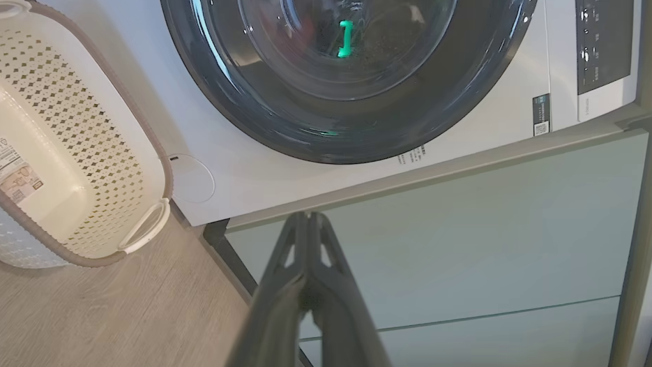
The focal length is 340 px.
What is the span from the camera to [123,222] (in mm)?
481

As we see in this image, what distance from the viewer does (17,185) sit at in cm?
44.3

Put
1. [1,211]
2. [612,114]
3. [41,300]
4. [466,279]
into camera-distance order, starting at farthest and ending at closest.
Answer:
1. [466,279]
2. [612,114]
3. [41,300]
4. [1,211]

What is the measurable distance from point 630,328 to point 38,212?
1.173 m

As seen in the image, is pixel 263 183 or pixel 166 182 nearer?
pixel 166 182

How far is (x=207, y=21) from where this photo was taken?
47.3 cm

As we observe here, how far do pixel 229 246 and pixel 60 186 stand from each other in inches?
14.22

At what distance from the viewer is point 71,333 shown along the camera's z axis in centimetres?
46.8

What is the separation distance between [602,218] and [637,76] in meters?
0.257

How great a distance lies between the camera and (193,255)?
75.6 centimetres

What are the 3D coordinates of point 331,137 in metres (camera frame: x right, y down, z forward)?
(0.008, -0.073, 0.536)

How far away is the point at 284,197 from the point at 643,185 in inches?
25.42

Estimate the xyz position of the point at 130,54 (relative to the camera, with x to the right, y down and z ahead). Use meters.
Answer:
(-0.316, -0.209, 0.537)

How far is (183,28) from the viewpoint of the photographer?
472 mm

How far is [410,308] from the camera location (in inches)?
32.28

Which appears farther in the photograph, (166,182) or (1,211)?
(166,182)

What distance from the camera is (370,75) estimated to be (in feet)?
1.707

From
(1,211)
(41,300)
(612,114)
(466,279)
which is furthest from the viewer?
(466,279)

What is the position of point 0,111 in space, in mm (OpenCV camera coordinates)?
(-448, -98, 444)

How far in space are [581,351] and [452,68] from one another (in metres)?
0.834

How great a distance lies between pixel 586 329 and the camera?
80.5 cm

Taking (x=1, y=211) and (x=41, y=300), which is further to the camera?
(x=41, y=300)

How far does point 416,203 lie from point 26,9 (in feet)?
2.050
